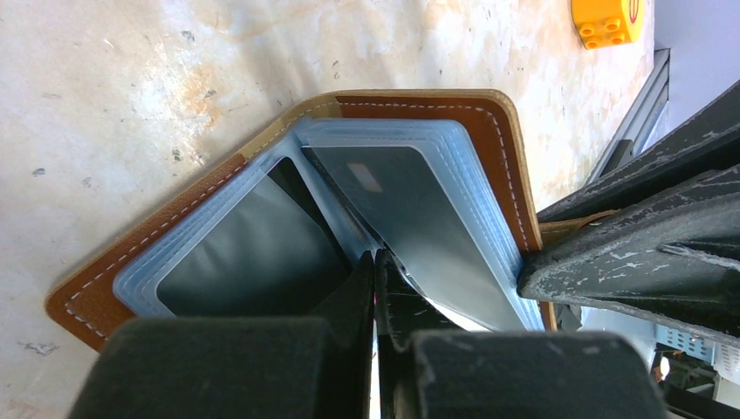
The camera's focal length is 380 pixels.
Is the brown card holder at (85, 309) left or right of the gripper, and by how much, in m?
Estimate: 0.07 metres left.

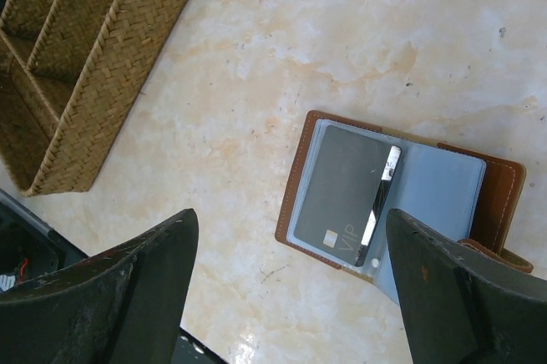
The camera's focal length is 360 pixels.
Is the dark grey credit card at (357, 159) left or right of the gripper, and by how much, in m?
Estimate: 0.04 metres right.

